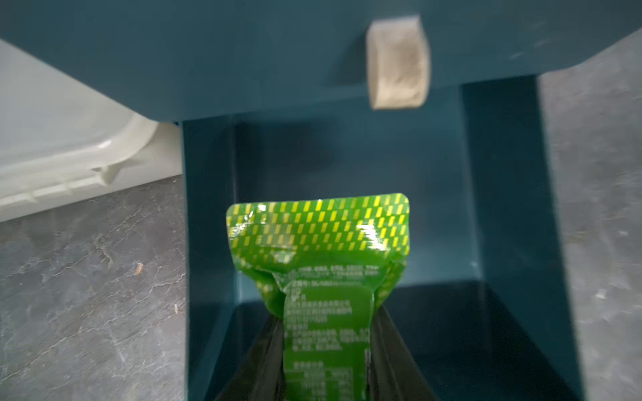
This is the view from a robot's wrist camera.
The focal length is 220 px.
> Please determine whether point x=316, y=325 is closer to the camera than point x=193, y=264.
Yes
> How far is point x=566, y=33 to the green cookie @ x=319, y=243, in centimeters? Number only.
11.0
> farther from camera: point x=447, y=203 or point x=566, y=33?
point x=447, y=203
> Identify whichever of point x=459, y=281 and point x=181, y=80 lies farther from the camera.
point x=459, y=281
